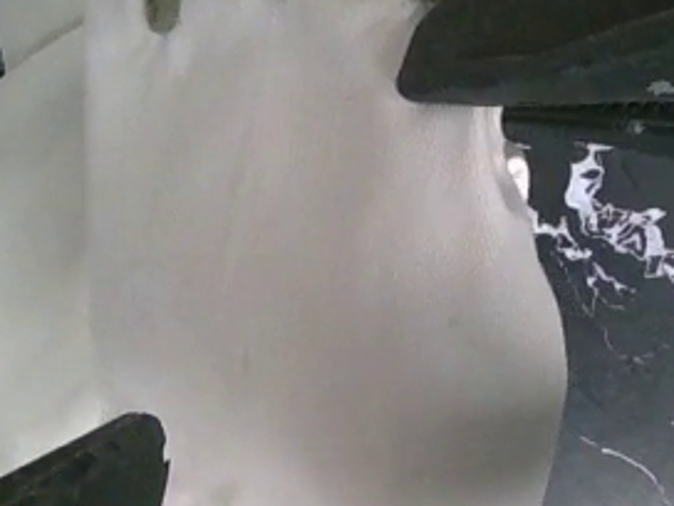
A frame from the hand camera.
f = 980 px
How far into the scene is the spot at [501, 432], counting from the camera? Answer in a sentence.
The depth of the spot at [501, 432] is 15.3 cm.

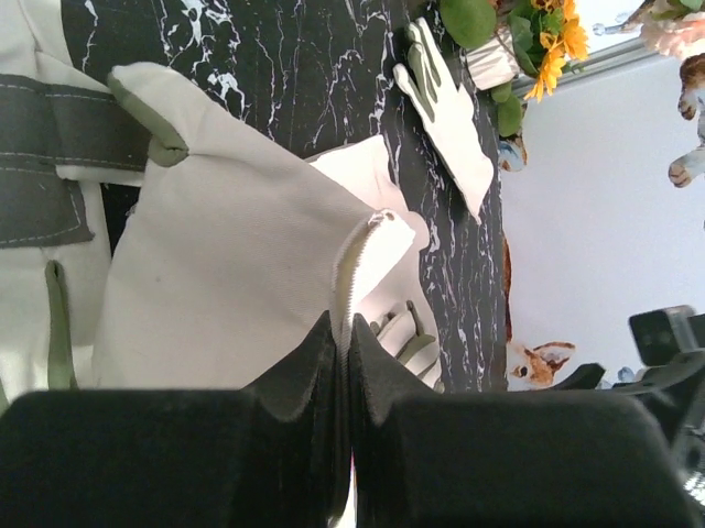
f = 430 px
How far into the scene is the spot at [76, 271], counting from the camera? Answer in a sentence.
The depth of the spot at [76, 271] is 20.9 cm.

